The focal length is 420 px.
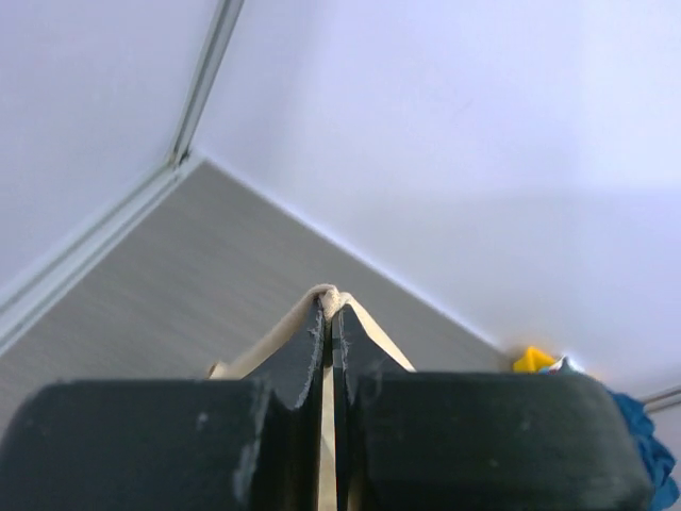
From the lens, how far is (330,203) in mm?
843

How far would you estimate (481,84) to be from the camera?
24.81 inches

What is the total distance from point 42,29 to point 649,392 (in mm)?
1243

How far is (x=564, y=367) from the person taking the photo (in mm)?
840

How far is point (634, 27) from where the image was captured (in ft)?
1.773

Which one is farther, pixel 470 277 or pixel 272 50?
pixel 470 277

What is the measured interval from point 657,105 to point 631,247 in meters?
0.256

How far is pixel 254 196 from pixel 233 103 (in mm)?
177

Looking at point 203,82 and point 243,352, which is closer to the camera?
point 243,352

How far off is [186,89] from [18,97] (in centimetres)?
37.2

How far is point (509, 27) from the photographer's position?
1.883ft

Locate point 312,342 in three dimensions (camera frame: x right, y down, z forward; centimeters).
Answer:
(-0.7, 2.1, 10.2)

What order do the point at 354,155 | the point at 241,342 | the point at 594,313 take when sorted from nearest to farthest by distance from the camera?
the point at 241,342 → the point at 354,155 → the point at 594,313

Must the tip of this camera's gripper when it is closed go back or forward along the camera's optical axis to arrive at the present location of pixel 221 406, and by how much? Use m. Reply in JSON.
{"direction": "back", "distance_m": 0.117}

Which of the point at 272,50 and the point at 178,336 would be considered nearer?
the point at 178,336

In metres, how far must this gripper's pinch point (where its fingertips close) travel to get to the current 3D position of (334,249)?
0.715

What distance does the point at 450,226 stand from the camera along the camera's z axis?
805 mm

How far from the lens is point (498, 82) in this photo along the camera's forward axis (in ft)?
2.042

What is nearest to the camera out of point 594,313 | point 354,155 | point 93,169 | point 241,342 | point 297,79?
point 93,169

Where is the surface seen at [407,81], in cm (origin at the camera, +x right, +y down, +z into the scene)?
(10.3, -27.7, 65.5)

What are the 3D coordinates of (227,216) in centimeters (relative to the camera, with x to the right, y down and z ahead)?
(-21.0, -7.5, 76.6)

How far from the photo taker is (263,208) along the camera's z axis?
0.827 metres

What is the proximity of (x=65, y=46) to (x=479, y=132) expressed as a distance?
56.3cm

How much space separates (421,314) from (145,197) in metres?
0.579

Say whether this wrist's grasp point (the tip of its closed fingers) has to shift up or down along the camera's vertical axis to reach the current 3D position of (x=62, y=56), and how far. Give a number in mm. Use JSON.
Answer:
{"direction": "up", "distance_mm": 202}

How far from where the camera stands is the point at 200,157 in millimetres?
821

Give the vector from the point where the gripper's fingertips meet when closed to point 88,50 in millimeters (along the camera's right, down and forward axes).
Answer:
(-245, -222, 257)
